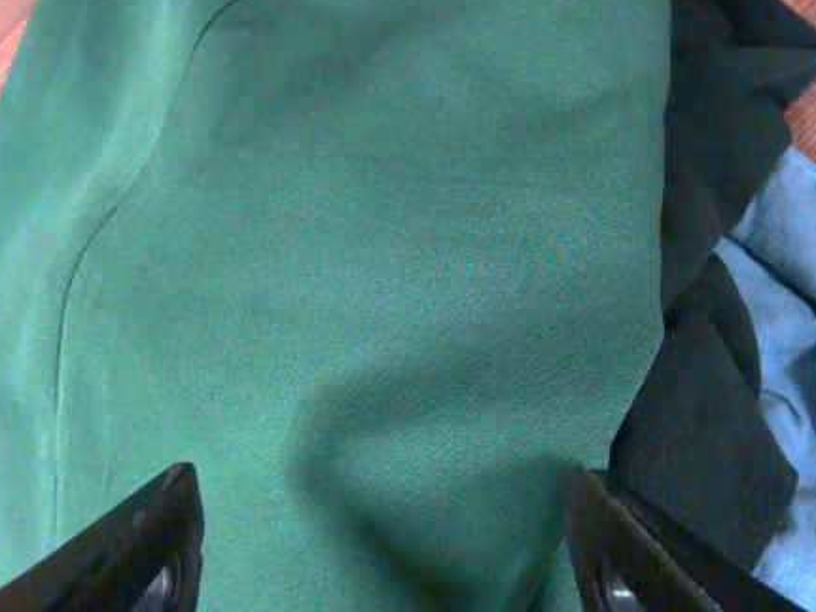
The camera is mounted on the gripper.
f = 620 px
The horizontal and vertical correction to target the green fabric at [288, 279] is 3.0 cm to the left and 0.1 cm up.
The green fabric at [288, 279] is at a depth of 16.3 cm.
